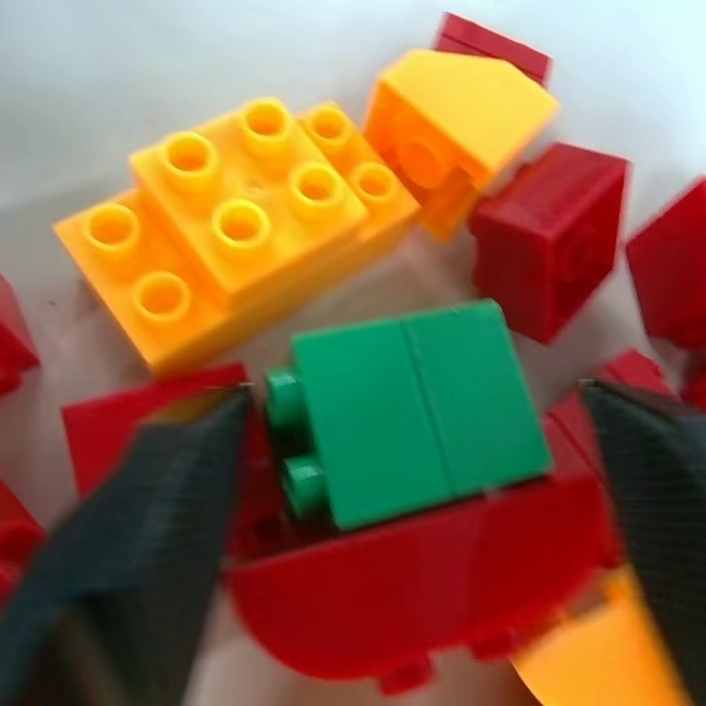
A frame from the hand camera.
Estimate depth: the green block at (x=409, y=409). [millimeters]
around 96mm
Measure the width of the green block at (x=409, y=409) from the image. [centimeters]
around 4.0cm
